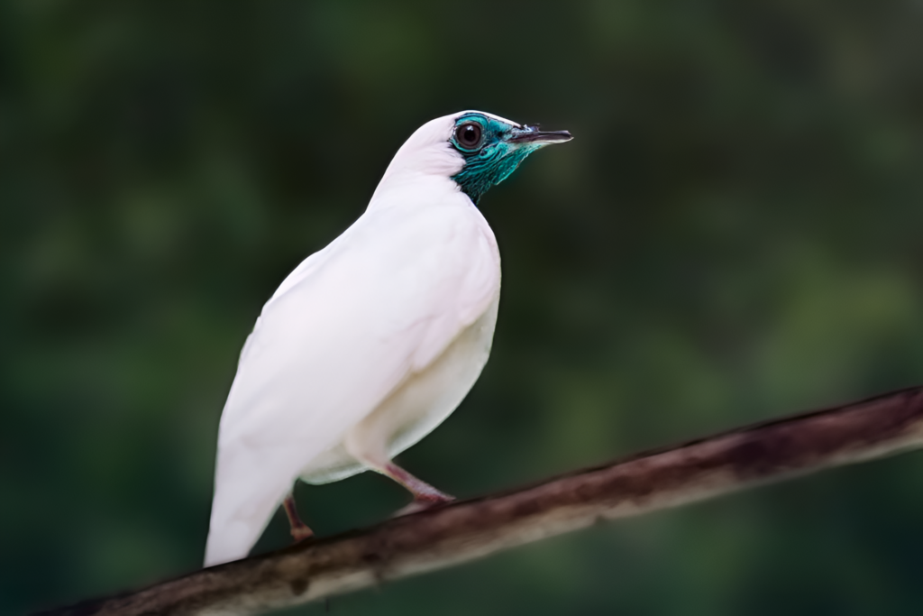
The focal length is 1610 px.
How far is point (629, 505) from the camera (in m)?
0.630
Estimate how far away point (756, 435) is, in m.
0.621
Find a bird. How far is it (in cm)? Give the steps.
Position in the image: (370, 333)
Edge pixels: (212, 565), (510, 122)
Size in the image = √((510 - 212)² + (565 - 122)²) = 534 px
Real size ≈ 23.5 cm
Distance from the camera = focal length × real size / size in the image = 1610 × 23.5 / 534 = 70.9 cm
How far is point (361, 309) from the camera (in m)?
0.703
